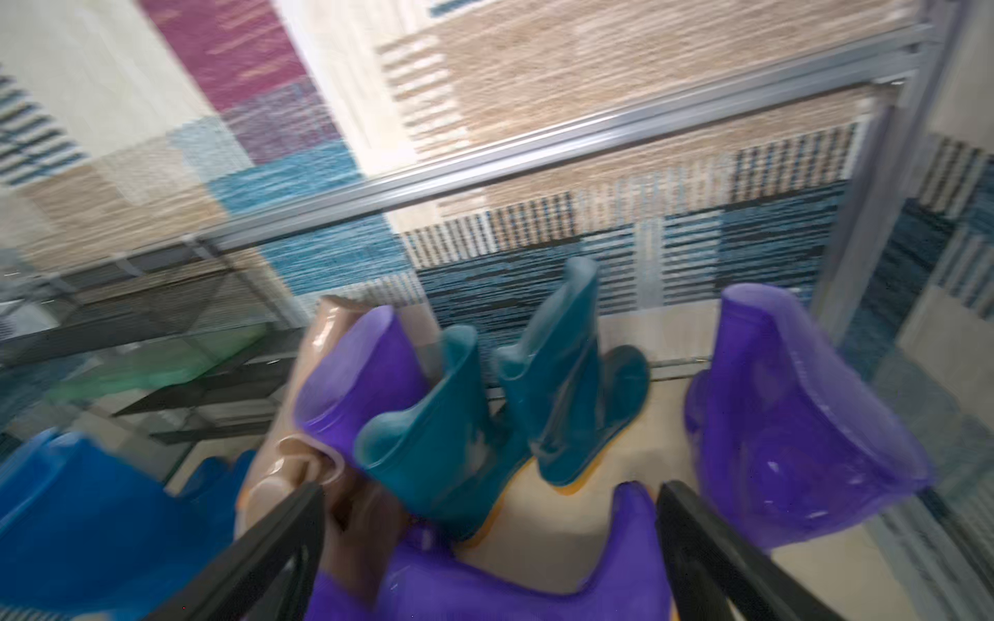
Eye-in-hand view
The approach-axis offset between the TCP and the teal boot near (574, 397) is 0.26 m.
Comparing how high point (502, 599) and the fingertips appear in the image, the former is lower.
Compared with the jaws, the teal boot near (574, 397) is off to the right.
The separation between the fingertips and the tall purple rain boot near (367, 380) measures 0.32 m.
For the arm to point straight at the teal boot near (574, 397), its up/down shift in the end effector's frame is 0.18 m down.
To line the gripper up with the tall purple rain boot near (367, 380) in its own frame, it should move 0.14 m to the left and 0.15 m down.
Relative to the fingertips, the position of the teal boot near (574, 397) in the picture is higher.
